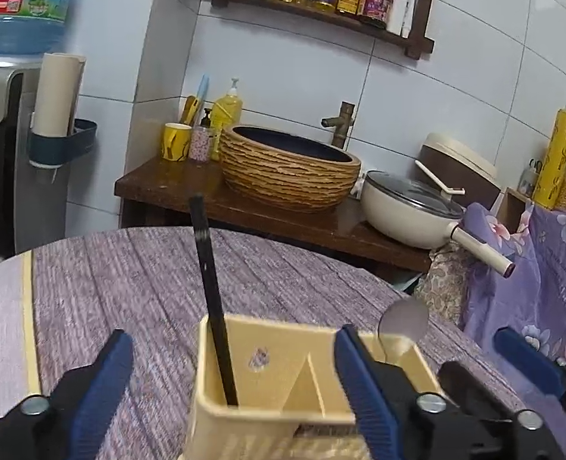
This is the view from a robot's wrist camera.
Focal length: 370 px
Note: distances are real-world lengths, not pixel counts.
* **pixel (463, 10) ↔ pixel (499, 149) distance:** 526 mm
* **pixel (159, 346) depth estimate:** 357 mm
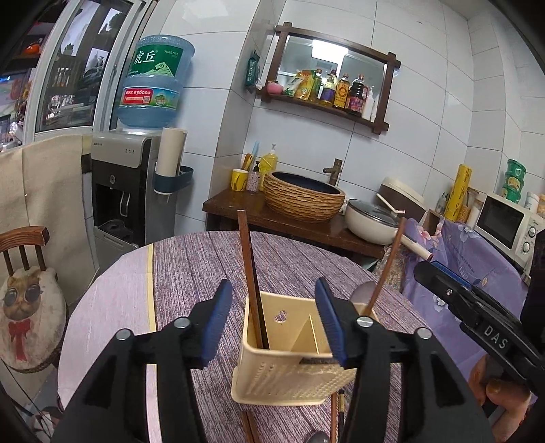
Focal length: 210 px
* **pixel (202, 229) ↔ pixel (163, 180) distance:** 348 mm
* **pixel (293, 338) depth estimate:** 219 mm
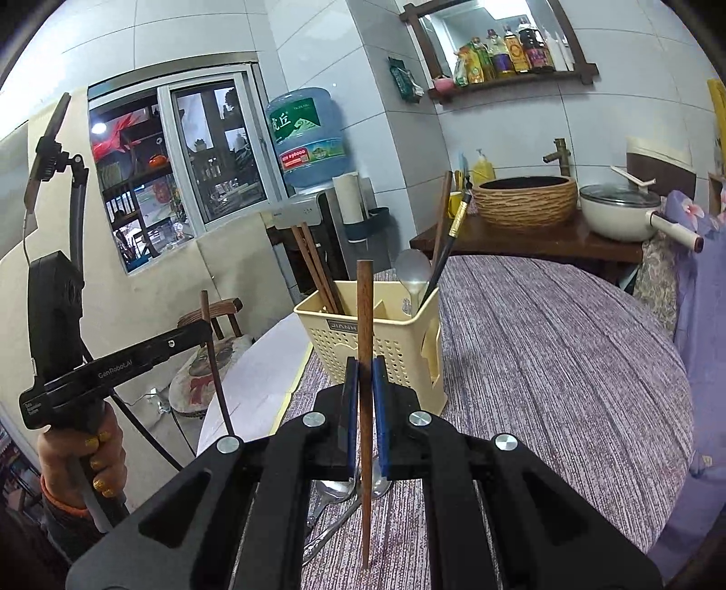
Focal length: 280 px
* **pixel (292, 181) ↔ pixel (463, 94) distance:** 826 mm
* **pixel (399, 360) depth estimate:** 239 mm
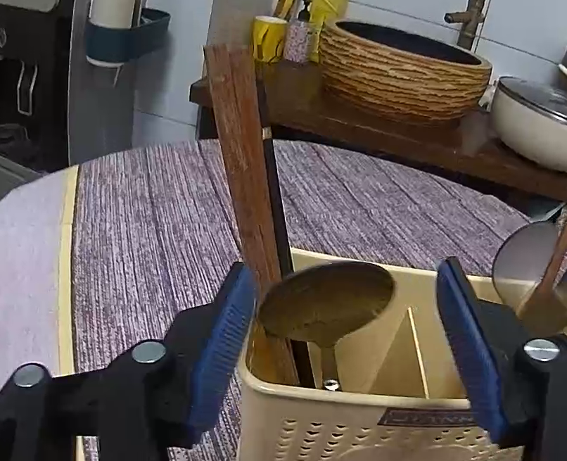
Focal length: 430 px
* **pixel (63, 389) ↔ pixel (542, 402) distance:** 90 mm
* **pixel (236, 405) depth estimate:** 276 mm
